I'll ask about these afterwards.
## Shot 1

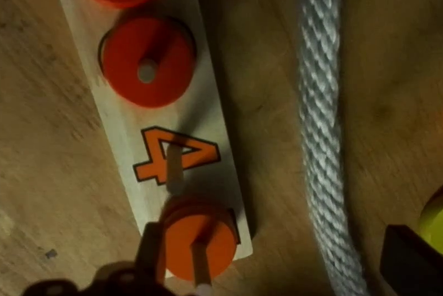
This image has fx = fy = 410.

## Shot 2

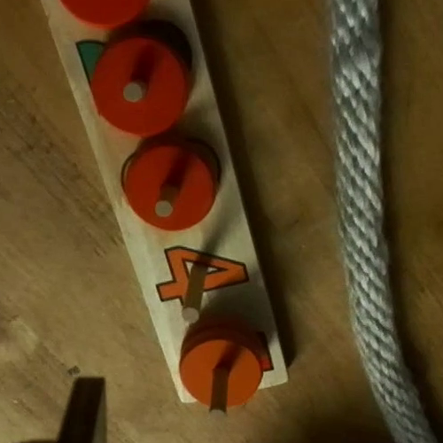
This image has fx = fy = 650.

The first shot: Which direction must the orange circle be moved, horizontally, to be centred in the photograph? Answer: right
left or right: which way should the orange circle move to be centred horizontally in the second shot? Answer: right
